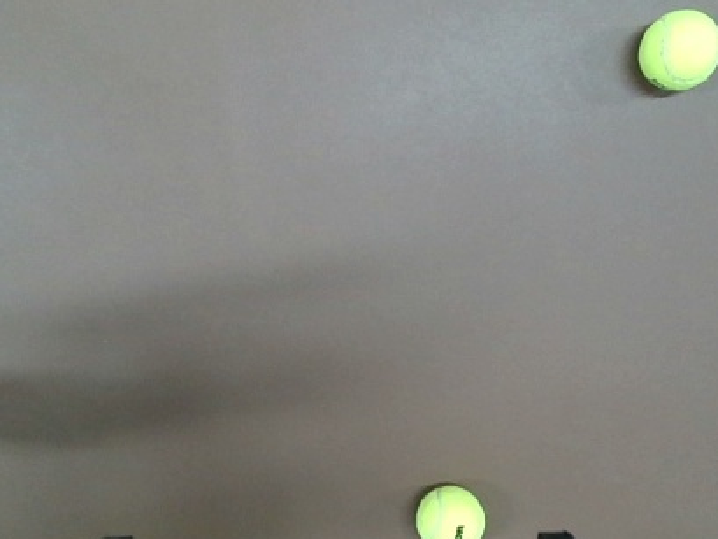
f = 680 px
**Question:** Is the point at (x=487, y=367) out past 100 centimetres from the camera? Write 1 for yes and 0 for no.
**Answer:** 0

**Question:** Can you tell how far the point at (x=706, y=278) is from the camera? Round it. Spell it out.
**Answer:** Sixty-five centimetres.

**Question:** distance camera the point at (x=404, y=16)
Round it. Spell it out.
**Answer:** Sixty-two centimetres.

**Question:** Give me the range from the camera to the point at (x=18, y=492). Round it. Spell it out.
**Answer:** Seventy-two centimetres.

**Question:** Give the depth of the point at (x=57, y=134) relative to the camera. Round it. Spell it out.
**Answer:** Sixty-five centimetres.

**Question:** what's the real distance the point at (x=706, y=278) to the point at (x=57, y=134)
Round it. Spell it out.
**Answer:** Sixty-four centimetres.

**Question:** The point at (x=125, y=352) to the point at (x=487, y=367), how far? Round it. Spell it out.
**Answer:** Thirty-six centimetres.

